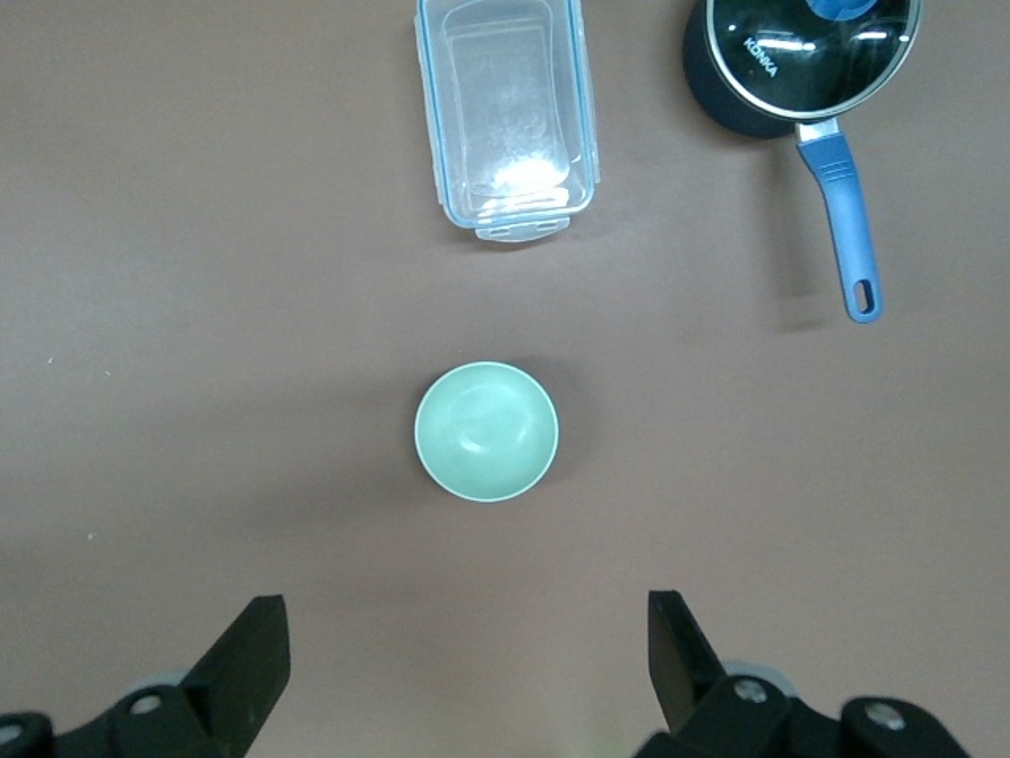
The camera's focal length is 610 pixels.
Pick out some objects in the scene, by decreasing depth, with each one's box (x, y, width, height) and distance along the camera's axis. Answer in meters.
mint green bowl: [415, 362, 144, 140]; 0.611 m
clear plastic container: [417, 0, 183, 242]; 0.548 m
blue saucepan: [683, 0, 239, 324]; 0.515 m

